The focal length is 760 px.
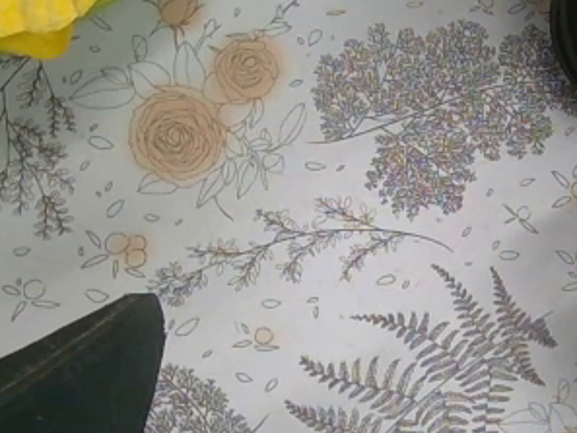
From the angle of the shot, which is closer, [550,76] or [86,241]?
[86,241]

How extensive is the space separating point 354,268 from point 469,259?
5.4 cm

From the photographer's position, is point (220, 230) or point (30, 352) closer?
point (30, 352)

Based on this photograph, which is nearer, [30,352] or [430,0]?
[30,352]

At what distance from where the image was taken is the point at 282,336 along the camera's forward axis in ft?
1.091

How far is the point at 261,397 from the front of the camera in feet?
1.084

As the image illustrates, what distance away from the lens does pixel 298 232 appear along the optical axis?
1.099 ft

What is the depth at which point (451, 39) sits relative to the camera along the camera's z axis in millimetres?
346

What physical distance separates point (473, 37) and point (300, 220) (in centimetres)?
11.7

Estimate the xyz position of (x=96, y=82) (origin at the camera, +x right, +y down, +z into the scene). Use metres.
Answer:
(-0.079, -0.056, 0.329)

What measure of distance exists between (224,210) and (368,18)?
0.108 metres

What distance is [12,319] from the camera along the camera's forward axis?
0.322 m

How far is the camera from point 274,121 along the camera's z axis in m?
0.336

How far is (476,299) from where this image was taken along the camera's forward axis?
0.343 meters

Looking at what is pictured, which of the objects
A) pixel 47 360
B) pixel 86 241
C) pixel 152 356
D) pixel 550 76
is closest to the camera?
pixel 47 360

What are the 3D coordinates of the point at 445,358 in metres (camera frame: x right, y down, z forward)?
(0.072, 0.064, 0.340)

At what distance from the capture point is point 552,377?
345 mm

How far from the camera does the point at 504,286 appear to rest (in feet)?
1.129

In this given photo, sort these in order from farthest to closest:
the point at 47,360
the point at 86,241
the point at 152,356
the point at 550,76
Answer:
the point at 550,76
the point at 86,241
the point at 152,356
the point at 47,360

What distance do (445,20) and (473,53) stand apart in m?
0.020

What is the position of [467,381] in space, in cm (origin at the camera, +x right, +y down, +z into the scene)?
(8.2, 7.5, 34.1)

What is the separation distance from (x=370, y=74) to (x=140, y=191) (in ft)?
0.367

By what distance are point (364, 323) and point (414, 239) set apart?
4.4 cm
